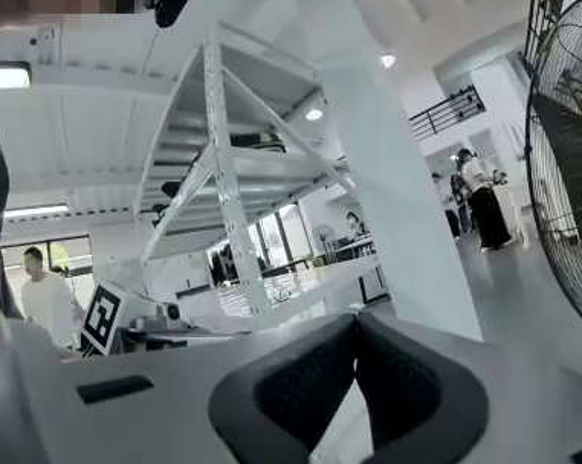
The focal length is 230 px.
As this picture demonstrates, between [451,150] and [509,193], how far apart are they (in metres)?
3.304

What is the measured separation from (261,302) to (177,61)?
6.910 feet

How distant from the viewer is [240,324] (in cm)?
57.2

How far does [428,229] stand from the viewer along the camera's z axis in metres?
0.636

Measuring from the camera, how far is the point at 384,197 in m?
0.695

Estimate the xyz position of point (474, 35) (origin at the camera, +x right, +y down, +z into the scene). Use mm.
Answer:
(3815, -4465, 2926)

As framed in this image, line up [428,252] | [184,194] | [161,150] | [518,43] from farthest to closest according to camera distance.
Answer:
[518,43], [161,150], [184,194], [428,252]

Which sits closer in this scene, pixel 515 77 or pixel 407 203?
pixel 407 203

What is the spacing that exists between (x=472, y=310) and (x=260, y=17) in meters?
2.031

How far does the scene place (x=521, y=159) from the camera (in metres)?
1.770

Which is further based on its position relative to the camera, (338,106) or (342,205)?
(342,205)

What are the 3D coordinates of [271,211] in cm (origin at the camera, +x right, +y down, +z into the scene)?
(-11.8, -12.0, 138.6)

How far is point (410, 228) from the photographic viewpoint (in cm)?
65.3

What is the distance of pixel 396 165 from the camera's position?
652 millimetres

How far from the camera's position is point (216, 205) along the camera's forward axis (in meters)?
1.080

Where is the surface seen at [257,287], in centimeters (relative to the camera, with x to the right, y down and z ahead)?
(-7.3, 11.7, 50.3)

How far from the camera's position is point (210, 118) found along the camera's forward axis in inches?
21.60

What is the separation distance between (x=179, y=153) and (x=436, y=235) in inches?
51.97

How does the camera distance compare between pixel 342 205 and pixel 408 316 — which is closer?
pixel 408 316

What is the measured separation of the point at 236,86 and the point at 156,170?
0.998m

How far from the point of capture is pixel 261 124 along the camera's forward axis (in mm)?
1163

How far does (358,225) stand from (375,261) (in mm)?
4732

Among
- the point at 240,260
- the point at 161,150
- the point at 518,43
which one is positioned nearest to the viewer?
the point at 240,260
